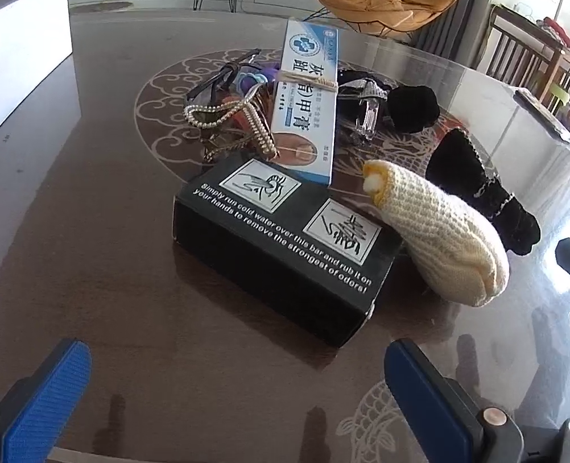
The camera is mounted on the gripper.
- Taking depth into account, what's the distance between the spot at pixel (267, 80) and the spot at pixel (52, 206)?
- 0.20 m
- Need depth of the spot at pixel (267, 80) from the camera.
- 0.28 m
- If I drew a straight line from the spot at pixel (57, 147) to the spot at pixel (304, 94), how long would it be?
- 0.18 m
